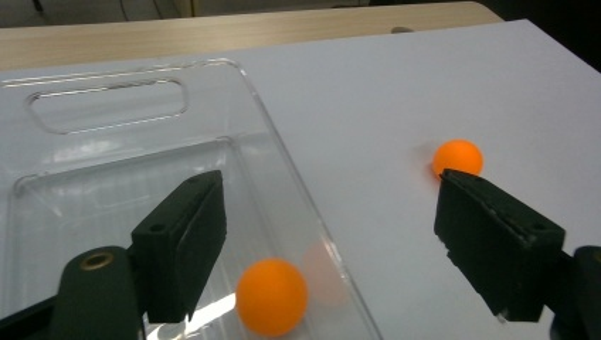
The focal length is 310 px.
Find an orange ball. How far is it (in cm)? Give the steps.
Pixel: (272, 295)
Opposite edges: (244, 324), (297, 270)
Apparent size = sqrt((297 - 244)^2 + (324 - 270)^2) = 76 px
Actual size ≈ 4.0 cm
Distance from the camera = focal length * actual size / apparent size = 310 * 4.0 / 76 = 16.3 cm
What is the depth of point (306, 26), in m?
0.428
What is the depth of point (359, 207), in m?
0.250
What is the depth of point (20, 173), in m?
0.210
